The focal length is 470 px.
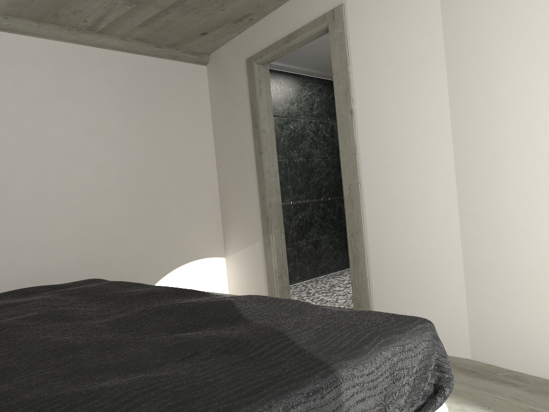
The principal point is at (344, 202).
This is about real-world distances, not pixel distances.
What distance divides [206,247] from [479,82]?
3.53m

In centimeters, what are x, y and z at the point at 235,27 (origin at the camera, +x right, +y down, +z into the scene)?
(-104, -166, 444)

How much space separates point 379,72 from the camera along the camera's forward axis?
3.27 meters

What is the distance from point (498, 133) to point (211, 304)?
1903 mm

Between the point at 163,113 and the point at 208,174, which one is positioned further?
the point at 208,174

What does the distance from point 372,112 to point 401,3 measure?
29.2 inches

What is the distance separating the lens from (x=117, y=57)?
14.8 ft

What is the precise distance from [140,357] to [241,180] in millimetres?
3846

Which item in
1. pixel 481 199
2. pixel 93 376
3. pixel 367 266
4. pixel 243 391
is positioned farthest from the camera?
pixel 367 266

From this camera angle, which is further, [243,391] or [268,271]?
[268,271]

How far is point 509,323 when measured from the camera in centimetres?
275

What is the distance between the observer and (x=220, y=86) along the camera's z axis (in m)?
5.06

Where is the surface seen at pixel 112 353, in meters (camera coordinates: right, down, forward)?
(-0.59, 0.38, 1.20)

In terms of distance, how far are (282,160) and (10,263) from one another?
3149 millimetres

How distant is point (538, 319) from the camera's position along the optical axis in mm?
2615

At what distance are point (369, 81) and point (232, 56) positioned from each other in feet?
6.78

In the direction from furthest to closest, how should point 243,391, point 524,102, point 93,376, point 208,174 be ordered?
point 208,174 > point 524,102 > point 93,376 > point 243,391

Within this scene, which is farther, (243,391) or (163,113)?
(163,113)

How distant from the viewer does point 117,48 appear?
4487 millimetres

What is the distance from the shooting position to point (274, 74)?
6046 mm

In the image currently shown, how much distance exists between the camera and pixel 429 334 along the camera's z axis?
3.99ft

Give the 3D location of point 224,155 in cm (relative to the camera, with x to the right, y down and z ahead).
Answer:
(-131, -52, 512)

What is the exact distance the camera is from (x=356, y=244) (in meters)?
3.53
